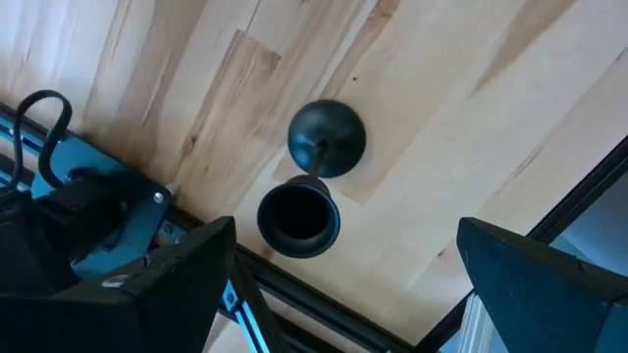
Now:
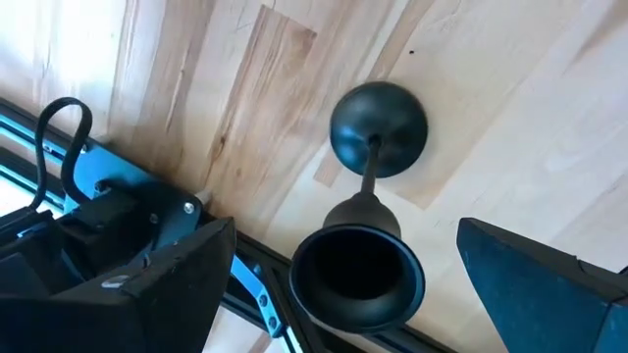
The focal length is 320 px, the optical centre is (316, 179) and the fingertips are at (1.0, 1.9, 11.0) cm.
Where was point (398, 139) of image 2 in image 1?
[342, 146]
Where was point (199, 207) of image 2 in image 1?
[168, 197]
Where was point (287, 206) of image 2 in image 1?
[248, 200]
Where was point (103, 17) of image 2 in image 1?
[91, 22]
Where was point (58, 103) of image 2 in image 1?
[37, 95]
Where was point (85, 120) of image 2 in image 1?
[65, 111]
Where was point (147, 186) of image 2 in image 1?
[119, 176]
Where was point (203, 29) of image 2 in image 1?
[184, 43]
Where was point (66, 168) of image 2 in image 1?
[45, 153]
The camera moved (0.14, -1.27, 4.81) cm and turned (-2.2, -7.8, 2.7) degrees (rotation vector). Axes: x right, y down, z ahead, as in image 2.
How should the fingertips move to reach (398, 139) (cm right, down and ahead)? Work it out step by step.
Same point in image 1: (342, 146)
Lens distortion: small
Corrected for the turn = (342, 146) rotated by (2.2, 7.8, -2.7) degrees = (385, 130)
Disparity in x = 385 - 398 = -13 px
Pixels from centre = 385 - 316 = 69 px
Depth = (focal length * move right - pixels from centre * move ahead) / disparity = (320 * 0.14 - 69 * 4.81) / (-13) = (44.8 - 331.89) / (-13) = -287.09 / (-13) = 22.1 cm
Right of the camera = (x - centre x) * depth / focal length = (398 - 316) * 22.1 / 320 = 5.7 cm
Down from the camera = (y - centre y) * depth / focal length = (139 - 179) * 22.1 / 320 = -2.8 cm
Offset = (right, down, depth) - fingertips = (5.7, -2.8, 22.1) - (1.0, 1.9, 11.0) = (4.7, -4.7, 11.1) cm
Between the fingers? no
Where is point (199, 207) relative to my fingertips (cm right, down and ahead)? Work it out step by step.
Same point in image 1: (168, 197)
Lens distortion: small
Corrected for the turn = (168, 197) rotated by (2.2, 7.8, -2.7) degrees = (219, 190)
Disparity in x = 219 - 199 = 20 px
Pixels from centre = 219 - 316 = -97 px
Depth = (focal length * move right - pixels from centre * move ahead) / disparity = (320 * 0.14 - (-97) * 4.81) / 20 = (44.8 - (-466.57)) / 20 = 511.37 / 20 = 25.6 cm
Right of the camera = (x - centre x) * depth / focal length = (199 - 316) * 25.6 / 320 = -9.4 cm
Down from the camera = (y - centre y) * depth / focal length = (207 - 179) * 25.6 / 320 = 2.2 cm
Offset = (right, down, depth) - fingertips = (-9.4, 2.2, 25.6) - (1.0, 1.9, 11.0) = (-10.4, 0.3, 14.6) cm
Between the fingers? no
